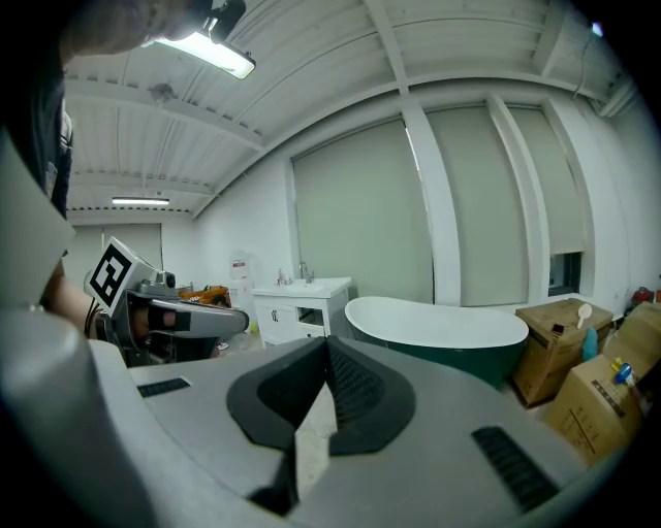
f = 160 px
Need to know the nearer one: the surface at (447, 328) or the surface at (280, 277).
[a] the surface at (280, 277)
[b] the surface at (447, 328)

b

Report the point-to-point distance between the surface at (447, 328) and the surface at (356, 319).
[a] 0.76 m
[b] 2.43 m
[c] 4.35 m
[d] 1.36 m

a

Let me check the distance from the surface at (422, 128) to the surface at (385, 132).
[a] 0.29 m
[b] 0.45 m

b

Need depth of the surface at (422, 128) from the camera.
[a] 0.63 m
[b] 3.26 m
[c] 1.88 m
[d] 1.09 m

d

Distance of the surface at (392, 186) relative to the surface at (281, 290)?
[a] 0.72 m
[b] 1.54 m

b

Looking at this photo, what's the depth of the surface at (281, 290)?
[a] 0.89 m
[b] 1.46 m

b

